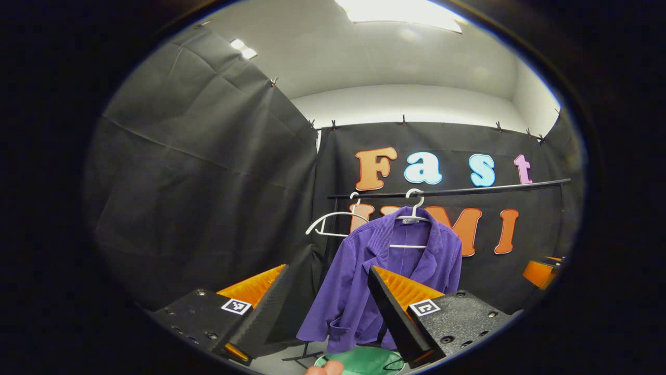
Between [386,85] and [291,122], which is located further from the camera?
[386,85]

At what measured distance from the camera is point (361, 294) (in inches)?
14.71

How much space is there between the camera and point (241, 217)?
644 mm

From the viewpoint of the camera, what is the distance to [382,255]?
399 millimetres

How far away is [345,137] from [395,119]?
44.0cm

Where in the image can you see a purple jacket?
[364,281]

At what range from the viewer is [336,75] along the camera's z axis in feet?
6.461

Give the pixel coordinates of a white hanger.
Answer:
(418, 204)

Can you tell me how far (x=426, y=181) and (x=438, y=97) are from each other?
188.0 cm

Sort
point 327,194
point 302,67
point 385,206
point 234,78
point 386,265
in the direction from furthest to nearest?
1. point 302,67
2. point 327,194
3. point 385,206
4. point 234,78
5. point 386,265

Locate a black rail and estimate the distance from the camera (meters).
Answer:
(452, 191), 0.368 meters

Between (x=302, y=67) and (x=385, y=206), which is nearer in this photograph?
(x=385, y=206)

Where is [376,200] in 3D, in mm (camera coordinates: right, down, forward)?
(257, 75, 962)

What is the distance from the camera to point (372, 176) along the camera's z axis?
3.400ft

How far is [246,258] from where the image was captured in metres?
0.628

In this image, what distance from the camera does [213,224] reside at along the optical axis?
0.504 m

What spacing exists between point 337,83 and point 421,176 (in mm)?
2265

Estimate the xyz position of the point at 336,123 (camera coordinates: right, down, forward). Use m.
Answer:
(0.029, -0.657, 1.357)

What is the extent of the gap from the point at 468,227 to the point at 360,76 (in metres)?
2.526

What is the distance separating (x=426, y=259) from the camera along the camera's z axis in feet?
1.231

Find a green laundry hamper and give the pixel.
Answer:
(359, 362)
